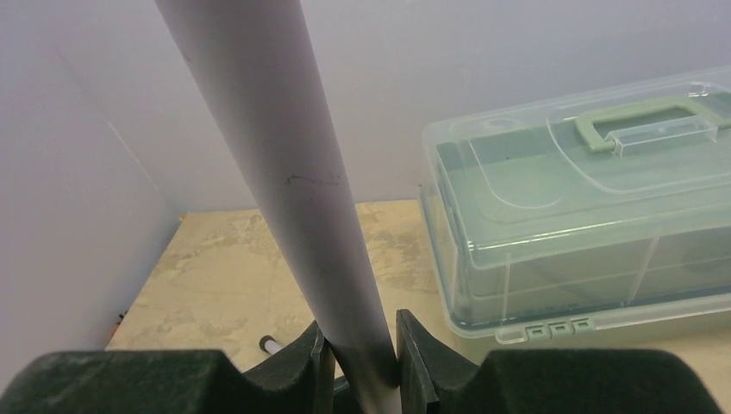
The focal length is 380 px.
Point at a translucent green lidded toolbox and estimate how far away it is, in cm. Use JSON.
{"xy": [585, 207], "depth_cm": 28.8}
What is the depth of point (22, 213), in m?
0.46
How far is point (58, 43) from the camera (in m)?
0.50
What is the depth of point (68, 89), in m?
0.52
